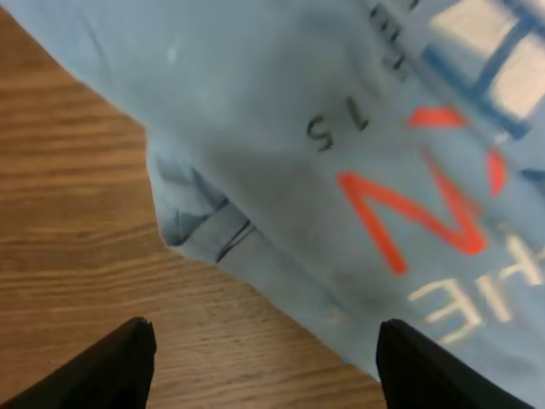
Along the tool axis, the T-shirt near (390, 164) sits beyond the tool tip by 8.7 cm.
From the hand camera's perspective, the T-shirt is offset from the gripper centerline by 1.8 cm up.
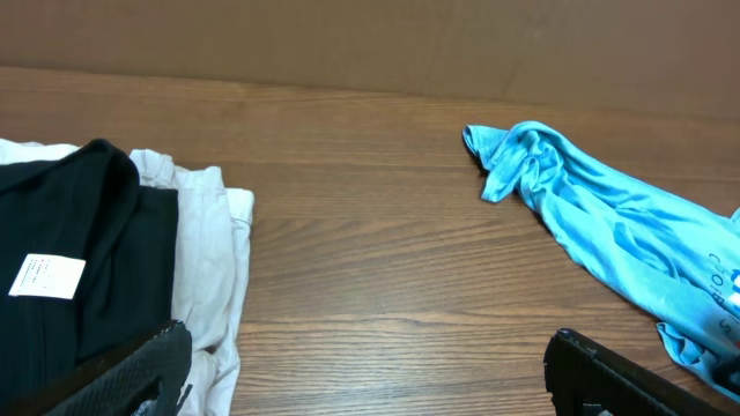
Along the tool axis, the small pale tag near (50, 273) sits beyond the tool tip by 12.3 cm.
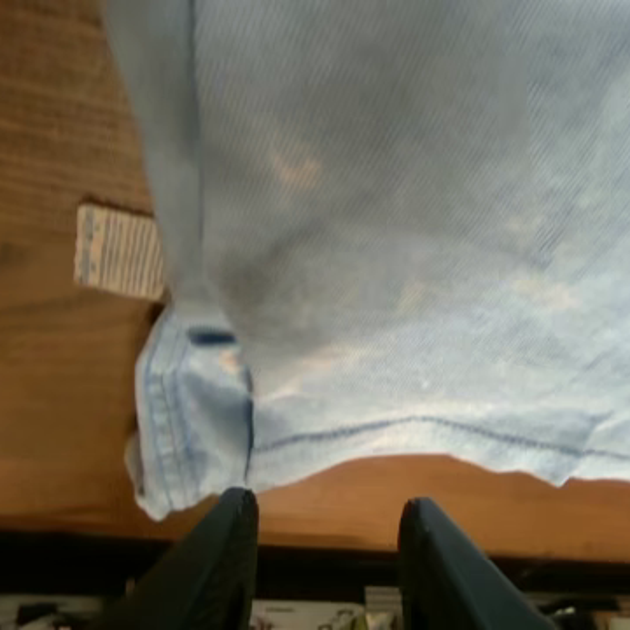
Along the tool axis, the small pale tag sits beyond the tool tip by 5.7 cm.
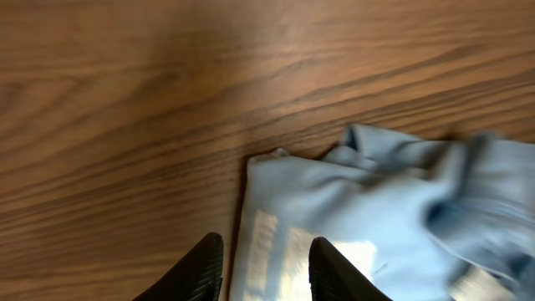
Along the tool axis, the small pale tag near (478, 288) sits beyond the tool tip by 4.4 cm.
